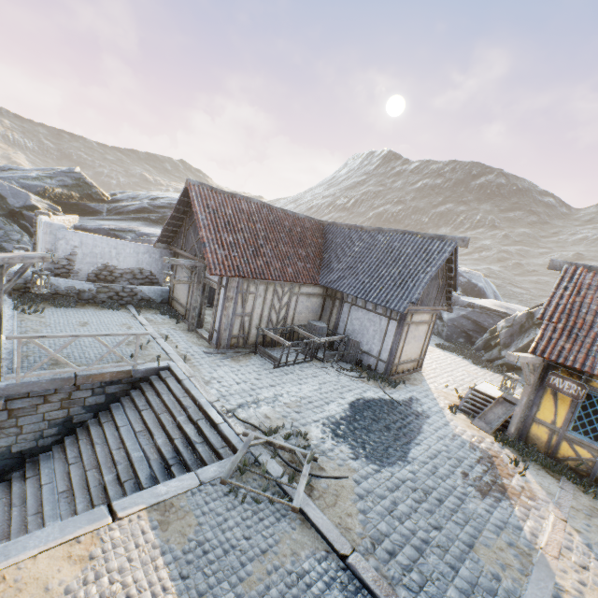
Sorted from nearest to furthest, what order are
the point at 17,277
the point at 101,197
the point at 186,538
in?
the point at 186,538, the point at 17,277, the point at 101,197

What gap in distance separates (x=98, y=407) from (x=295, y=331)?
7513 mm

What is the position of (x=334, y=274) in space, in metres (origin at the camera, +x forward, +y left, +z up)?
(13.70, -1.61, 1.13)

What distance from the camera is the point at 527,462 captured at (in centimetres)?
845

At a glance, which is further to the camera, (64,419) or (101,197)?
(101,197)

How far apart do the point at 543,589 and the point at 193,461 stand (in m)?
6.65

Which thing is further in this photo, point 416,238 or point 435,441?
point 416,238

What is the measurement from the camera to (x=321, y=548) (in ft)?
15.7

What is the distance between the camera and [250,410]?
8.02 m

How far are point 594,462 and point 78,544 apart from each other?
1162 cm

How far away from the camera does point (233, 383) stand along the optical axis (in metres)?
9.21

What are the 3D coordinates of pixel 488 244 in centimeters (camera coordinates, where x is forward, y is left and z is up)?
(7062, -4469, 1291)

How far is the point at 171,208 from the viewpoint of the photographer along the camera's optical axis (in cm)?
2752

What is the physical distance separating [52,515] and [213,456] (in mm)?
3625

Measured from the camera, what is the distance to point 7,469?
7.49 m

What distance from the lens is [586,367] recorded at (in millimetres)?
7871

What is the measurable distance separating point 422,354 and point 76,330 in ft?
46.0

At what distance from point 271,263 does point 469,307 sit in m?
17.4

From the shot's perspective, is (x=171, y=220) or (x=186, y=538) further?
(x=171, y=220)

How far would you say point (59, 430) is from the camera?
8.01 meters

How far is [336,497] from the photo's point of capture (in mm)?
5809

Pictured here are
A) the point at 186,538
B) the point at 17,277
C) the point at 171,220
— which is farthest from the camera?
the point at 171,220

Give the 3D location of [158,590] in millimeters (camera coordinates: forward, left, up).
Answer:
(3803, 1788, -3714)
